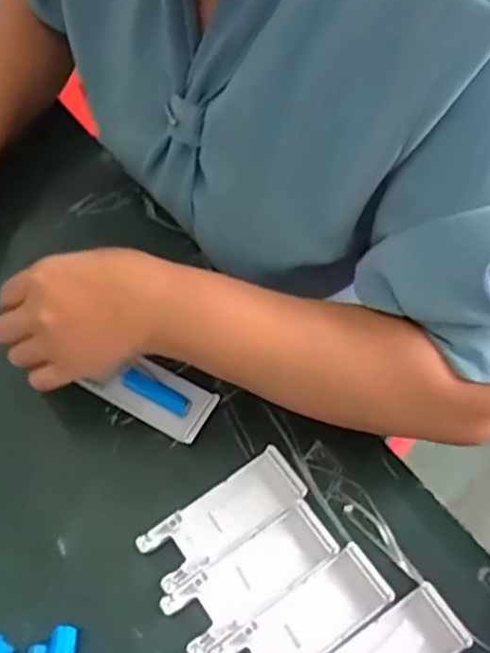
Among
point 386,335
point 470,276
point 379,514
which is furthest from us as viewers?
point 379,514

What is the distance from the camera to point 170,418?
44.2cm

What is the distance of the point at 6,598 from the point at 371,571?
0.727 feet

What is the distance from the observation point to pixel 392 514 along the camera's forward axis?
40.8cm

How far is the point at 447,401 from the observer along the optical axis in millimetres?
361

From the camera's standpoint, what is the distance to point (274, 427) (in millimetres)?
437

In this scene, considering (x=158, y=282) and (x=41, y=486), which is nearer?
(x=158, y=282)

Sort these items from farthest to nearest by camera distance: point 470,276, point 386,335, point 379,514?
point 379,514 → point 386,335 → point 470,276

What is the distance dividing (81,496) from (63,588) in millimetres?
58

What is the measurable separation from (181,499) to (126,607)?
71 millimetres

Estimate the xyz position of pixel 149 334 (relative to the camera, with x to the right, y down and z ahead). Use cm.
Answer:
(-5.6, 0.5, 38.3)

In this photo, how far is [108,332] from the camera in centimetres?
38.2

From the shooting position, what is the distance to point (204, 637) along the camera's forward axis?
1.203 ft

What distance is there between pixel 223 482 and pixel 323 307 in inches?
5.18

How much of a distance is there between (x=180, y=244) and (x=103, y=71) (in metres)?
0.144

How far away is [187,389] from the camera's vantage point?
45.0 centimetres

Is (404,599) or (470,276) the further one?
(404,599)

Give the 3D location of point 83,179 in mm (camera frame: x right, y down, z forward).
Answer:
(-142, -129, 576)

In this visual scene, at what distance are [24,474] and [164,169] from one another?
241 millimetres

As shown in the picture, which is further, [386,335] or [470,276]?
[386,335]

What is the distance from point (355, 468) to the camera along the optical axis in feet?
1.389

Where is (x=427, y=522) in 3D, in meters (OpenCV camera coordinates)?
(0.114, 0.122, 0.403)

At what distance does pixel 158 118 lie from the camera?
1.583 ft
